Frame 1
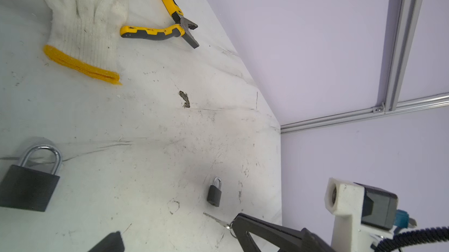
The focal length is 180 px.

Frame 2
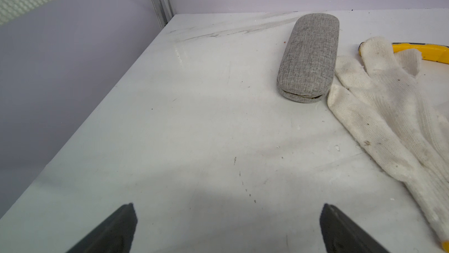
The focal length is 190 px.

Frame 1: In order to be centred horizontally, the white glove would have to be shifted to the right.
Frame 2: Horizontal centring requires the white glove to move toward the left.
